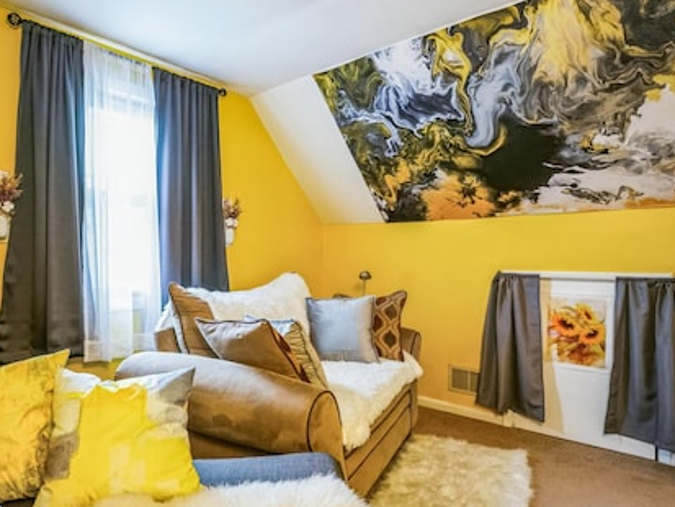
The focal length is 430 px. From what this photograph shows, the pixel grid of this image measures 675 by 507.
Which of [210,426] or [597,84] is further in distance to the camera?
[597,84]

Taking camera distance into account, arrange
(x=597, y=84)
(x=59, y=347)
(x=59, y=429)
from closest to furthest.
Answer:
1. (x=59, y=429)
2. (x=59, y=347)
3. (x=597, y=84)

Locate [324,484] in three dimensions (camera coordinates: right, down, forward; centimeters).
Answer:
(-4, 61, 114)

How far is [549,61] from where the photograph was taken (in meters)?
2.32

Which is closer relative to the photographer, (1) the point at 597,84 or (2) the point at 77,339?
(2) the point at 77,339

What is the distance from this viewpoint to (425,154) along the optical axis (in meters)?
3.03

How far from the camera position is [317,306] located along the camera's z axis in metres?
2.81

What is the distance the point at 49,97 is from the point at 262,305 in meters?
1.53

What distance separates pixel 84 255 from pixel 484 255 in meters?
2.63

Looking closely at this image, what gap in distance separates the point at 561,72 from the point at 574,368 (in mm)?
1779

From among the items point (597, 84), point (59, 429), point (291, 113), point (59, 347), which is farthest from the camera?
point (291, 113)

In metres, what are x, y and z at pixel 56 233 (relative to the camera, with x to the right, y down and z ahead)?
(-1.32, -0.10, 1.83)

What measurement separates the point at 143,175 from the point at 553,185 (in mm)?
2499

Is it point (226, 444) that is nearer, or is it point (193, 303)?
point (226, 444)

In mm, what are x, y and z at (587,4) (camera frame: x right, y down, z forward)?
(1067, -1091, 2044)

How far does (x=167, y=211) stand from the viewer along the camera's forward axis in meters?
2.37

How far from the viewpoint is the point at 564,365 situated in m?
2.97

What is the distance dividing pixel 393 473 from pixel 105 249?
6.20ft

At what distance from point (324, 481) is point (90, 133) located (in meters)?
1.91

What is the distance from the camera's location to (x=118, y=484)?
109cm

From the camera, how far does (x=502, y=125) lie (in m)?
2.66

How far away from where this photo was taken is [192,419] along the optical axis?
152cm

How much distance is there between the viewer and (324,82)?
280 centimetres
